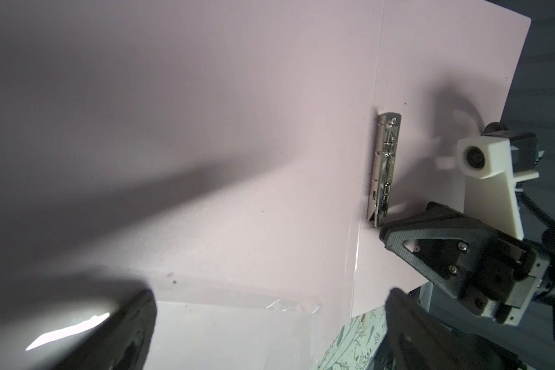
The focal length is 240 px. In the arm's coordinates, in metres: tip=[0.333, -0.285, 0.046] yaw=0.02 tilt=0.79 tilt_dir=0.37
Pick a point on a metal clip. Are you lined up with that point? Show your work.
Metal clip: pixel (389, 120)
Where the gripper would land if lowered straight down: (221, 265)
Offset right in the image ≈ 0.144 m
Offset up in the image ≈ 0.064 m
Image right, in the arm's axes = (cos(yaw), sin(yaw)) = (cos(0.02), sin(0.02)) = (1.000, 0.020)
Image up, in the arm's axes = (-sin(yaw), cos(yaw)) = (-0.020, 1.000)
Move = offset right × image right + offset up × image up = 0.144 × (1.000, 0.020) + 0.064 × (-0.020, 1.000) = (0.143, 0.067) m
Goal = tip + move = (0.333, -0.285) + (0.143, 0.067) = (0.476, -0.218) m
Distance to move = √(0.143² + 0.067²) = 0.158 m
Lined up (within 0.02 m)? 0.158 ≥ 0.02, so no
